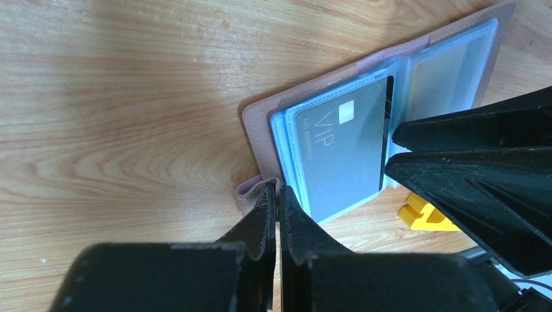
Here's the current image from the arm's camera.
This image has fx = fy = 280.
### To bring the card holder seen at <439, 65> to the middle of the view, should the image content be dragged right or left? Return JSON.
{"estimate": "left"}

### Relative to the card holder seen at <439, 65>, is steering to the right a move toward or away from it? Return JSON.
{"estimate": "toward"}

